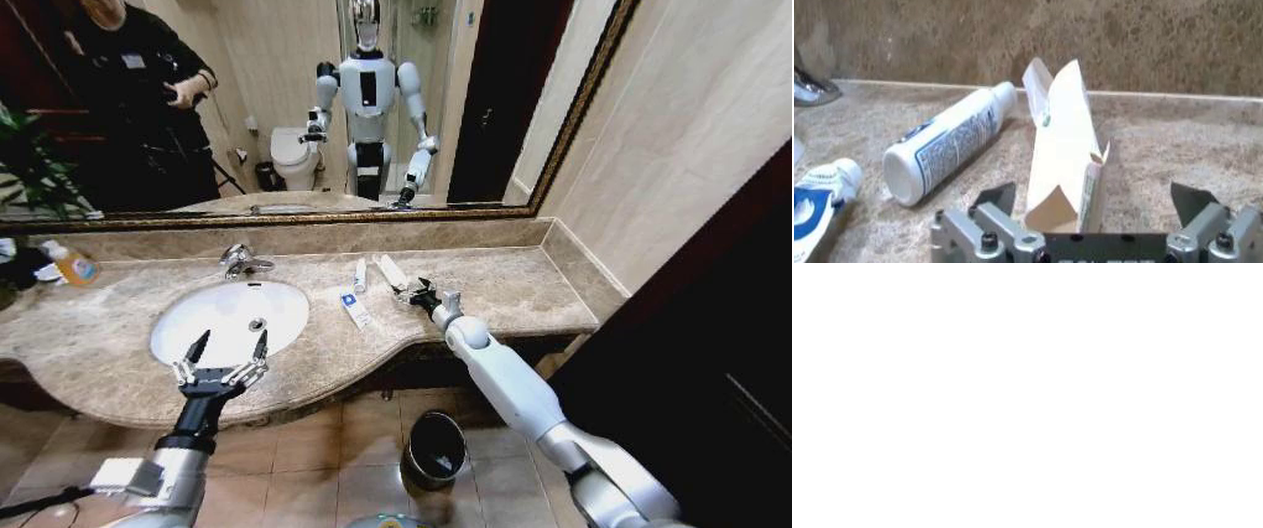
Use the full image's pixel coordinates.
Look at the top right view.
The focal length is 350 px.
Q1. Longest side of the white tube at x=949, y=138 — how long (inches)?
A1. 5

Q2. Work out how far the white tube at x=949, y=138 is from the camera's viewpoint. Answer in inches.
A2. 11

